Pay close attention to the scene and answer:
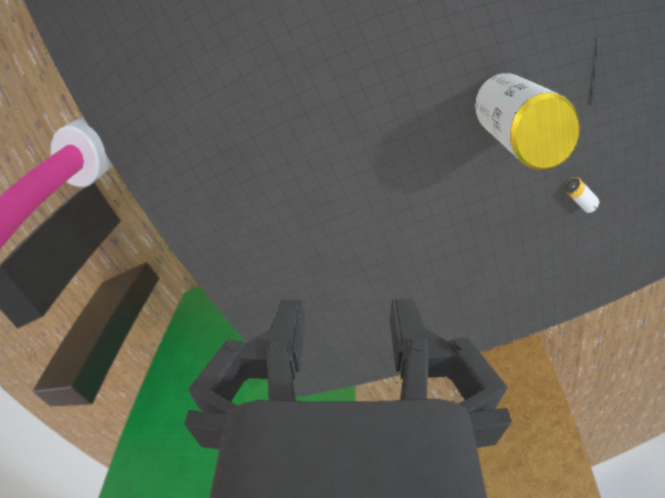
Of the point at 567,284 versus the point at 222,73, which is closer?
the point at 222,73

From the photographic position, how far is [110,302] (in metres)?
1.224

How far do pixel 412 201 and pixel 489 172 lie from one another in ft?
0.338

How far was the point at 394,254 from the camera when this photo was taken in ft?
1.608

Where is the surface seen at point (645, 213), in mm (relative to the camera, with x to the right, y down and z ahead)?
(489, -52, 427)

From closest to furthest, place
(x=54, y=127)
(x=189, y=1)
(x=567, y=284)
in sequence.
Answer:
(x=189, y=1)
(x=567, y=284)
(x=54, y=127)

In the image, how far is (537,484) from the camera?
1.025 m

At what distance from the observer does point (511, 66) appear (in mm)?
336

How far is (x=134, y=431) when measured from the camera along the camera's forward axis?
35.30 inches

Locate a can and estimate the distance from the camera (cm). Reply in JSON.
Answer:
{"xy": [528, 120], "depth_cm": 26.8}

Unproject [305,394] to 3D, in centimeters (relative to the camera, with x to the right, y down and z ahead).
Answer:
(-5.5, 29.2, 69.8)

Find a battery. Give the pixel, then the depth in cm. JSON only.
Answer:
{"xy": [582, 195], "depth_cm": 39.3}

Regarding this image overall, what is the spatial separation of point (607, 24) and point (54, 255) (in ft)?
4.563

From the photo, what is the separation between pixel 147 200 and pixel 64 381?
2.939 feet

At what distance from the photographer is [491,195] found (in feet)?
1.415

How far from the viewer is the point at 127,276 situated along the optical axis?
135.5 cm

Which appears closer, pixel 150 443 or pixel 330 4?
pixel 330 4

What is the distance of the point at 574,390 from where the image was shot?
6.167ft

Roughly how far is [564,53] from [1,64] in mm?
1713
